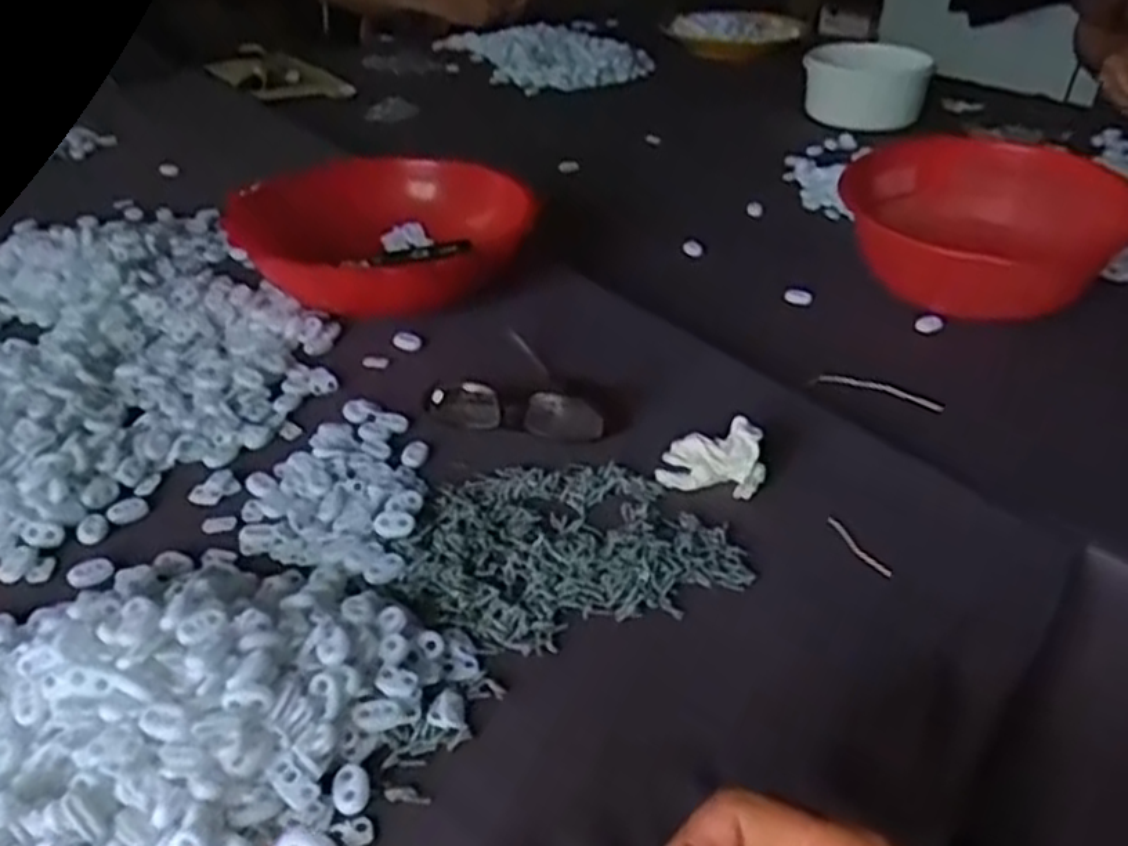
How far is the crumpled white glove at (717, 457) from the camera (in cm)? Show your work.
Edge pixels: (654, 472), (766, 472)
Actual size ≈ 6.8 cm
Size in the image = 766 - 654 = 112 px
Focal length ≈ 1010 px
Depth = focal length × actual size / size in the image = 1010 × 6.8 / 112 = 61.3 cm
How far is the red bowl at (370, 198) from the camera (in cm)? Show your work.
Edge pixels: (221, 222), (534, 222)
Actual size ≈ 25.1 cm
Size in the image = 534 - 221 = 313 px
Depth = focal length × actual size / size in the image = 1010 × 25.1 / 313 = 81.0 cm
